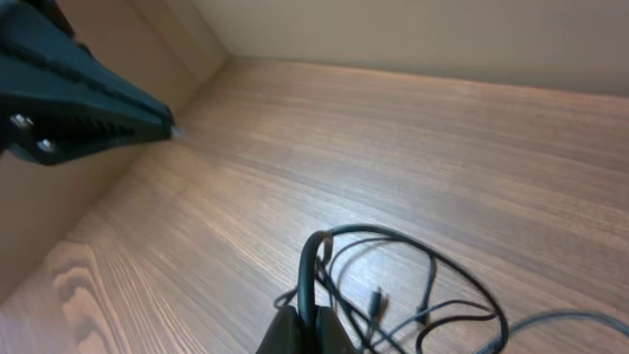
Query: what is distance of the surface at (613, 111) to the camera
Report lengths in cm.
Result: 41.6
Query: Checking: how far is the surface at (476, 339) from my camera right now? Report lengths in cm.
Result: 34.7
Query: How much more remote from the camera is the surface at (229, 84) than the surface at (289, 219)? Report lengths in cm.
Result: 35.1
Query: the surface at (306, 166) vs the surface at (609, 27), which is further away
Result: surface at (306, 166)
